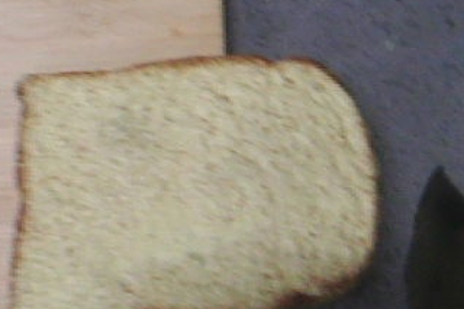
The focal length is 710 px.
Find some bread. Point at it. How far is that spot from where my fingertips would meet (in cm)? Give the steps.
Where the fingertips would meet: pixel (177, 262), depth ≈ 11.7 cm
Bread: pixel (197, 190), depth ≈ 28.2 cm
Ahead = object depth - fingertip depth = 28.2 - 11.7 = 16.5 cm
Right of the fingertips ≈ 1.2 cm
Down from the fingertips ≈ 1.7 cm
Straight-line distance = √(ahead² + right² + down²) = √(16.5² + 1.2² + 1.7²) = 16.6 cm
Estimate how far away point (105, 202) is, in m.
0.284
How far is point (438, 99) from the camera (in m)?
0.327
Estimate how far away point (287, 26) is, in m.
0.355
